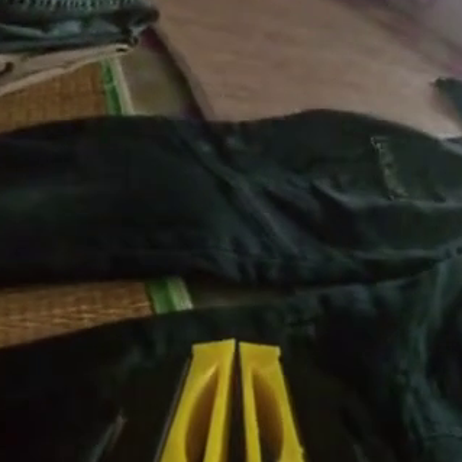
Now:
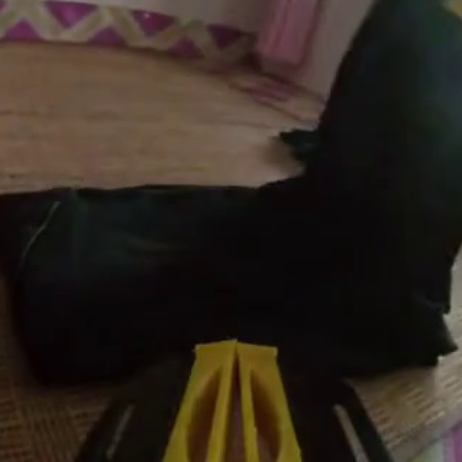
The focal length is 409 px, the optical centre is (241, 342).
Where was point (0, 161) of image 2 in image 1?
[225, 72]
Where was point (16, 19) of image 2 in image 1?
out of view
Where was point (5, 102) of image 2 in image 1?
[183, 10]
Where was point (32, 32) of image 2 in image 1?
out of view
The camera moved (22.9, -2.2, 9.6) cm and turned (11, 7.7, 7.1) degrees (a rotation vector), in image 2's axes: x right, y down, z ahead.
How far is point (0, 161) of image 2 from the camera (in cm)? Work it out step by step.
Match in image 1: (225, 72)
Lens distortion: too large to triangulate
Depth ~ 56.0 cm
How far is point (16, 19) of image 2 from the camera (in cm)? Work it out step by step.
Match in image 1: out of view, so can't triangulate
Depth ~ 149.8 cm
